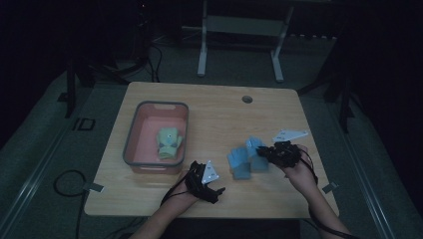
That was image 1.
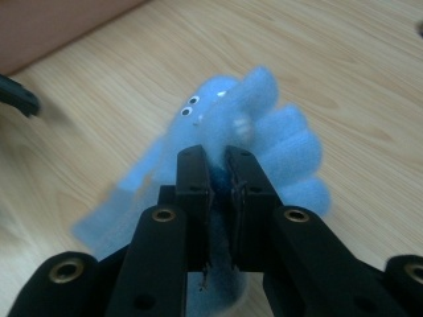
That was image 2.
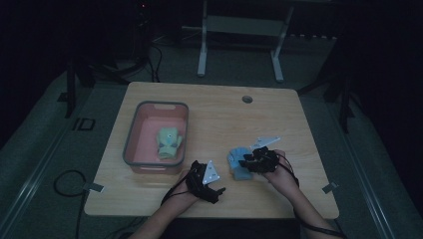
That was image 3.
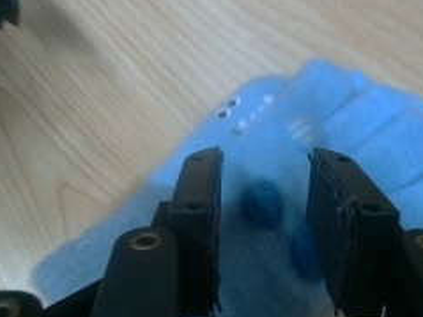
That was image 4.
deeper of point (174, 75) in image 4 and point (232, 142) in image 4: Point (174, 75) in image 4
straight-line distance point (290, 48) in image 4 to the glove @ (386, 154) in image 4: 2.6 in
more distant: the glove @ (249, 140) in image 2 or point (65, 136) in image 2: Point (65, 136) in image 2
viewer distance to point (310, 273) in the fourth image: 3.8 in
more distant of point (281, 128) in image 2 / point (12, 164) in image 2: Point (12, 164) in image 2
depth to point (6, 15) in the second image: 8.8 in
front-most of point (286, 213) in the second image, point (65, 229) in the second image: Point (286, 213) in the second image
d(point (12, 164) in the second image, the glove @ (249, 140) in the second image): 7.9 in
